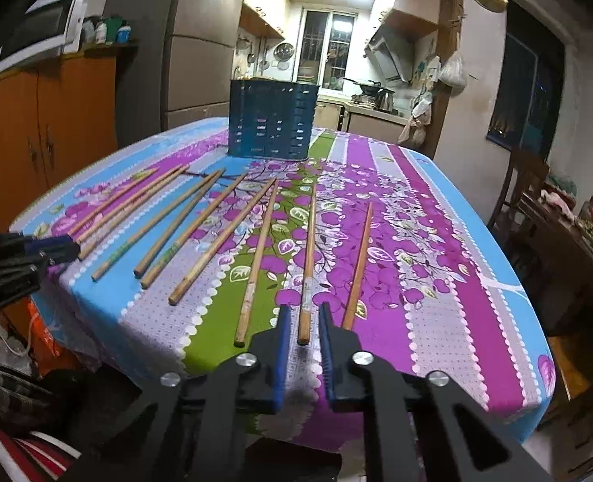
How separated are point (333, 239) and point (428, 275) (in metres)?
0.10

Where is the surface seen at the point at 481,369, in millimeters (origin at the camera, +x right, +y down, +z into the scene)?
(136, 93, 125)

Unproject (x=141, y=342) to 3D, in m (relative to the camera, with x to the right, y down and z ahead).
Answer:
(-0.101, 0.064, 0.126)

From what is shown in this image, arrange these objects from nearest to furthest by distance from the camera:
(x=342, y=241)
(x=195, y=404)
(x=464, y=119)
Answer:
(x=195, y=404)
(x=342, y=241)
(x=464, y=119)

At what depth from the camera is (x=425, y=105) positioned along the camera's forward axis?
125.8cm

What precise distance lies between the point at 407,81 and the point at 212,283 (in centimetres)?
247.5

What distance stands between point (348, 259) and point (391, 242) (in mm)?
62

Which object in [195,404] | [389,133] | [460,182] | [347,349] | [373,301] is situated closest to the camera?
[195,404]

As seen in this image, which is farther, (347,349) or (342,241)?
(342,241)

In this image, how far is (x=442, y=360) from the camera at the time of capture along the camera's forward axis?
0.440 feet

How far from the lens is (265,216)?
9.70 inches

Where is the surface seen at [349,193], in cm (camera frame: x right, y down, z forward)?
(7.0, -6.4, 32.3)

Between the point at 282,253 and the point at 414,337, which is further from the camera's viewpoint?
the point at 282,253

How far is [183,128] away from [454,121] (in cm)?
149.8

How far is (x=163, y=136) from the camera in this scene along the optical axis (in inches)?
21.40

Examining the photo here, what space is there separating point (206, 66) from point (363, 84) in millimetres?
1617

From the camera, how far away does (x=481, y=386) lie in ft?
0.37

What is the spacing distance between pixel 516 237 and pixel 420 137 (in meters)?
0.97

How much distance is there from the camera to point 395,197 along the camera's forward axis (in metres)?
0.34

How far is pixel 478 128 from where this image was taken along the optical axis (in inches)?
46.06

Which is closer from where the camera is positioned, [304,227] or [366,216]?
[304,227]

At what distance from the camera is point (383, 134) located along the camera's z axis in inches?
62.86

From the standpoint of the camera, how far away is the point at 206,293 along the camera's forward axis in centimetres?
16.5
